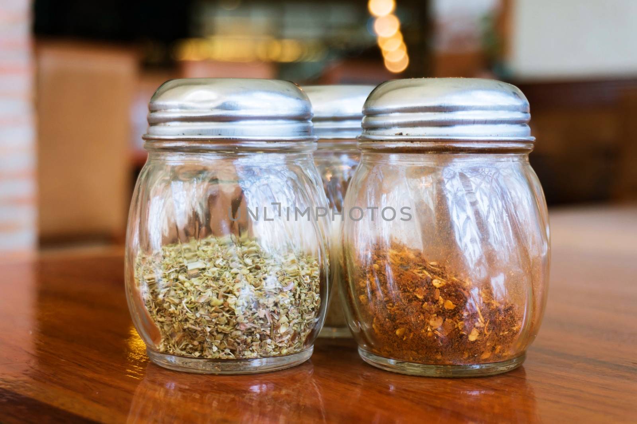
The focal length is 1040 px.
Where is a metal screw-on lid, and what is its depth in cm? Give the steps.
Location: (446, 111)
Opposite edges: (363, 110), (528, 111)
Span in pixels = sqrt((528 - 363)^2 + (111 - 110)^2) = 165 px
Physical span: about 6.0 cm
Depth = focal length * physical span / span in pixels = 1040 * 6.0 / 165 = 37.8 cm
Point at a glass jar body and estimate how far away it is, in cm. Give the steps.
Location: (227, 259)
Opposite edges: (225, 149), (231, 371)
Span in pixels = sqrt((231 - 225)^2 + (371 - 149)^2) = 222 px
Physical span: about 8.3 cm
Depth = focal length * physical span / span in pixels = 1040 * 8.3 / 222 = 38.9 cm
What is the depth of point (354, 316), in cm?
40.1
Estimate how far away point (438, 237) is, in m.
0.378
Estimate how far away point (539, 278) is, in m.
0.393
